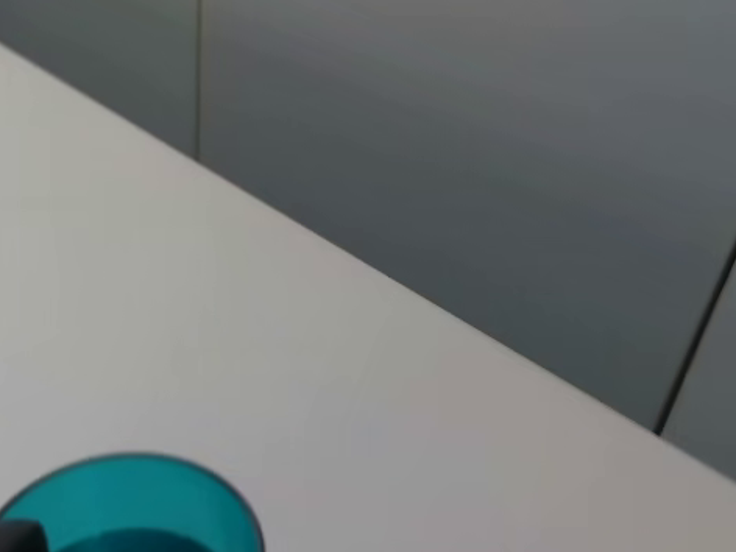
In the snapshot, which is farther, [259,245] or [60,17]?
[60,17]

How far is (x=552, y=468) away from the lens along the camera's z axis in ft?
1.257

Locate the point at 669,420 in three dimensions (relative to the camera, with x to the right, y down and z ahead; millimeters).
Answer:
(178, 85, 558)

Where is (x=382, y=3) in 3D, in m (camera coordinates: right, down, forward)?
(0.009, -0.158, 0.558)

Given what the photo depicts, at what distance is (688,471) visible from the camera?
0.390 meters

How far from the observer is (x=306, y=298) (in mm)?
438

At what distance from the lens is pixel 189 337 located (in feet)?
1.344

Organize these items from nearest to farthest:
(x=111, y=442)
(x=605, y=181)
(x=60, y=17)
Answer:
1. (x=111, y=442)
2. (x=605, y=181)
3. (x=60, y=17)

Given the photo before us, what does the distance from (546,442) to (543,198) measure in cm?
19.6

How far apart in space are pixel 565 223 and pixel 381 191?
0.436ft

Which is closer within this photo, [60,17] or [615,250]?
[615,250]

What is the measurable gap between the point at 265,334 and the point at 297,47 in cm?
26.1

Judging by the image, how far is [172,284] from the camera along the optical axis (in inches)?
17.01

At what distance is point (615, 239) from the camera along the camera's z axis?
0.533 metres

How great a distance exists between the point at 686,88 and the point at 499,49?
0.106 metres

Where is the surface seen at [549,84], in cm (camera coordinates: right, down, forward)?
(9.8, -10.3, 51.5)

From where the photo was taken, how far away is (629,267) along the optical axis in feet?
1.755

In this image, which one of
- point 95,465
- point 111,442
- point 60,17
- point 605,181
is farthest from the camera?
point 60,17

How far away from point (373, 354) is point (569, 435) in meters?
0.091

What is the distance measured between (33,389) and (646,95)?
32.2 centimetres

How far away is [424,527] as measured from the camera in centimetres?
35.3

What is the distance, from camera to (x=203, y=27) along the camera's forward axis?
66.0 centimetres
